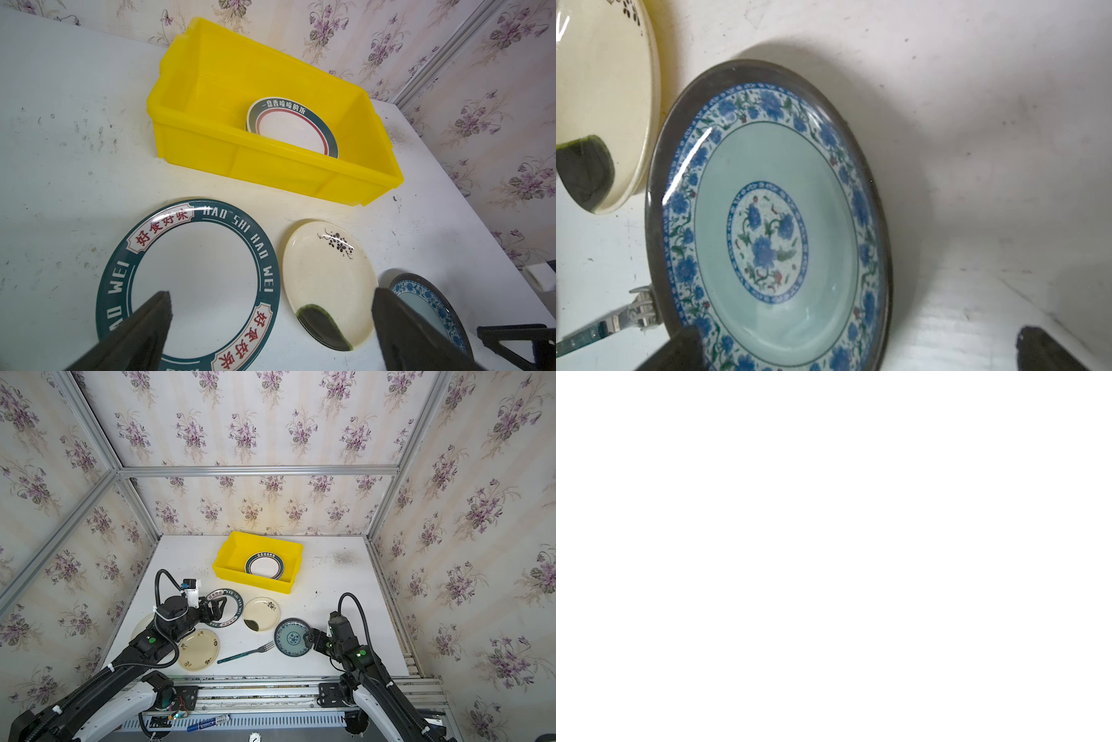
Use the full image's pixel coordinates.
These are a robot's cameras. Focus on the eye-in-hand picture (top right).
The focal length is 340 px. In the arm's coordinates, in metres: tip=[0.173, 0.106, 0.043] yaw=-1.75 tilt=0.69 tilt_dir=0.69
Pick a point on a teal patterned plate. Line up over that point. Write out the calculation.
Teal patterned plate: pixel (771, 237)
Where the gripper would land: (886, 312)
Gap right in the image ~ -0.068 m
Gap up in the image ~ 0.009 m
Image right, in the arm's axes = (cos(yaw), sin(yaw)) = (cos(-1.75), sin(-1.75)) = (-0.178, -0.984)
Image up, in the arm's axes = (-sin(yaw), cos(yaw)) = (0.984, -0.178)
Move = gap right * image right + gap up * image up = -0.068 * (-0.178, -0.984) + 0.009 * (0.984, -0.178) = (0.021, 0.065) m
Goal = tip + move = (0.173, 0.106) + (0.021, 0.065) = (0.194, 0.171) m
Distance to move = sqrt(0.021**2 + 0.065**2) = 0.068 m
Lined up before moving (within 0.02 m)? 0.068 >= 0.02, so no
